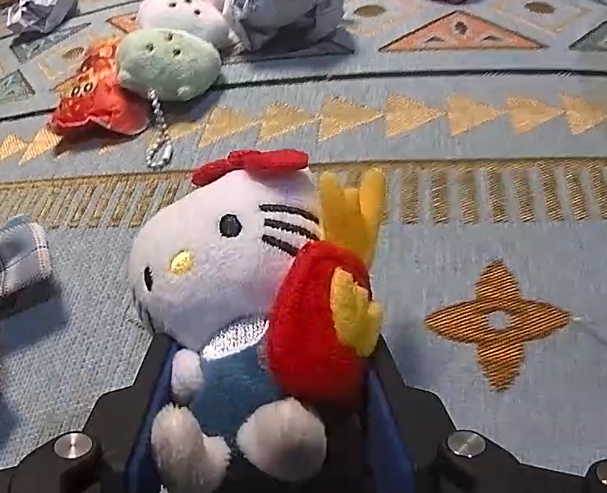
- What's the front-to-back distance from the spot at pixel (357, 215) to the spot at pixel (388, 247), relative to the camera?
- Around 5.2cm.
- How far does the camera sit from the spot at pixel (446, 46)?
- Around 23.5cm.
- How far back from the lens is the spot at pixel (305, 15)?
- Around 23.1cm.
